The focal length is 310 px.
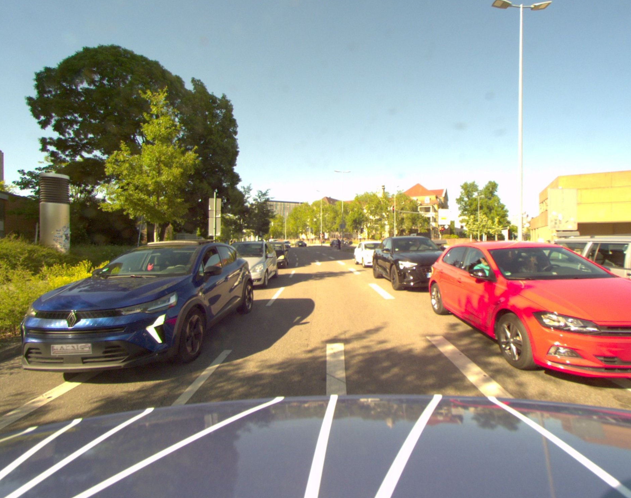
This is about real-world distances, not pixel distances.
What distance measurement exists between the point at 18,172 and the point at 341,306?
19.0 meters

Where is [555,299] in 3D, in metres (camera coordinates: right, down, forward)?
(2.72, 0.58, 3.33)

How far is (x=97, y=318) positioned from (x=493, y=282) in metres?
5.22

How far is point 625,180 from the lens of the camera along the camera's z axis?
26.2m

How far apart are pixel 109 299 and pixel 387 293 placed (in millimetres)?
7121

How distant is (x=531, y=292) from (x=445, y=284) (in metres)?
1.65

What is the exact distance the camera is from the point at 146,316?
3.56 meters

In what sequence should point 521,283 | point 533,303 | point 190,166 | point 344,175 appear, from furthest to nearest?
point 344,175
point 190,166
point 521,283
point 533,303

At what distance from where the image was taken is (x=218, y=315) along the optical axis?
507cm

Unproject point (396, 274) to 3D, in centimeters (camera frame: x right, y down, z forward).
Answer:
(232, 72, 868)

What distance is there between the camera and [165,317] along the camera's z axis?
3693 mm

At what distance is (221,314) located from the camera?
5199mm

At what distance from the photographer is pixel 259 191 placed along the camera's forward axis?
33355mm

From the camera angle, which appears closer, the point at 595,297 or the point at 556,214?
the point at 595,297

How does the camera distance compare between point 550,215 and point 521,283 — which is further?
point 550,215

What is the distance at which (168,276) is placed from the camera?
5.74m

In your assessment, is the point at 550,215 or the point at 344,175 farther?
the point at 344,175

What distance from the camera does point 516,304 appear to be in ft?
11.0

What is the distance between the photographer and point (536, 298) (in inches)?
134

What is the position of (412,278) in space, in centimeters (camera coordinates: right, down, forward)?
(264, 80, 814)

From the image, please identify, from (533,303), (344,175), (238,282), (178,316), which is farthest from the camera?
(344,175)

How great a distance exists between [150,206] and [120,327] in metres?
7.61

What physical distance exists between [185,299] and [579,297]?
189 inches
